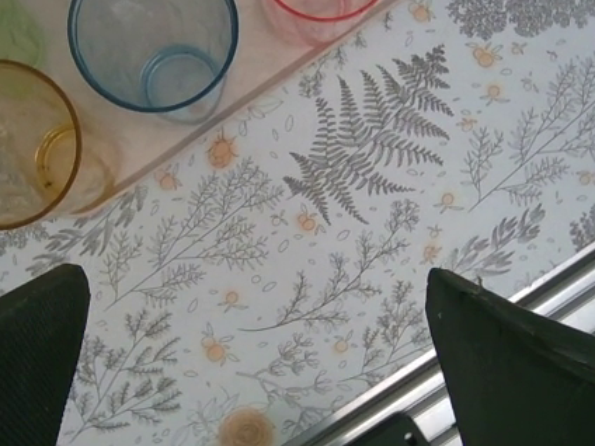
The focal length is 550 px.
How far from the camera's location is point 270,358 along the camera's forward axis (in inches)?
16.25

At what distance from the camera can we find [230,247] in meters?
0.408

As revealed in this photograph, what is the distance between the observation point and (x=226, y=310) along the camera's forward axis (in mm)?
408

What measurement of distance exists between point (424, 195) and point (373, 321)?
0.102 m

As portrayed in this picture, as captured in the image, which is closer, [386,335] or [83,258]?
[83,258]

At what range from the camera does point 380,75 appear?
1.366 feet

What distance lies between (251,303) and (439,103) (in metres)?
0.207

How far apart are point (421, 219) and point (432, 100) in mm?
90

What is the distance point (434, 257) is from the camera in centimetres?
42.4

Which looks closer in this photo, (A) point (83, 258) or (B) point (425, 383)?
(A) point (83, 258)

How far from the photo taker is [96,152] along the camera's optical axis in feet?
1.133

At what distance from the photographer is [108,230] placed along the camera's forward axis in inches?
15.65

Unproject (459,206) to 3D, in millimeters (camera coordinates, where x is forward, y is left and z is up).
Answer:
(425, -121, 12)

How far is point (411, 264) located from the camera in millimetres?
422

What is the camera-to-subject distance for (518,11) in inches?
16.79

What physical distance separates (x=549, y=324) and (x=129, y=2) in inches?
10.93

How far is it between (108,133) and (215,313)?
0.154 metres

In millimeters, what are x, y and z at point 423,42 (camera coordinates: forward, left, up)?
(419, -94, 136)

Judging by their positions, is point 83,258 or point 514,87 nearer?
point 83,258

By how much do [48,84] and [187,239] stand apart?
171mm

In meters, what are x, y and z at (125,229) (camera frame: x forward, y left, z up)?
(0.399, 0.128, -0.005)
